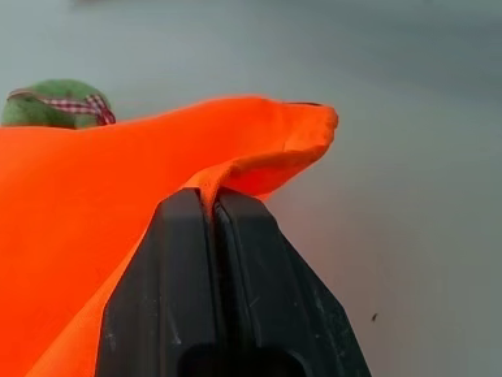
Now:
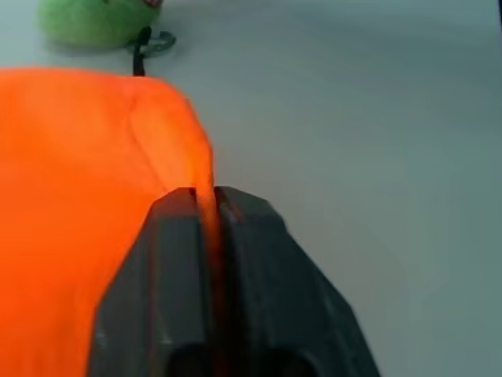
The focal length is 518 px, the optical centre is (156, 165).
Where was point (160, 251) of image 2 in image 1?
on the gripper
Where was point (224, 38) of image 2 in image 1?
[309, 81]
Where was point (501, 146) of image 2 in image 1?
out of view
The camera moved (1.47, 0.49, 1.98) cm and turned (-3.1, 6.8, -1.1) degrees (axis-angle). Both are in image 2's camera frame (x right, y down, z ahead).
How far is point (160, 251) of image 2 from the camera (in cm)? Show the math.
Match in image 1: it moves with the camera, so can't triangulate
Estimated depth ≈ 7.2 cm
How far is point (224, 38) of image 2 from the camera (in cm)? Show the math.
Match in image 1: (309, 81)
Lens distortion: small
Corrected for the turn = (309, 81) rotated by (3.1, -6.8, 1.1) degrees = (247, 57)
Parallax in x = 247 - 224 = 23 px
Pixels from centre = 247 - 156 = 91 px
Depth = (focal length × move right - pixels from centre × move ahead) / parallax = (518 × 1.47 - 91 × 1.98) / 23 = (761.46 - 180.18) / 23 = 581.28 / 23 = 25.3 cm
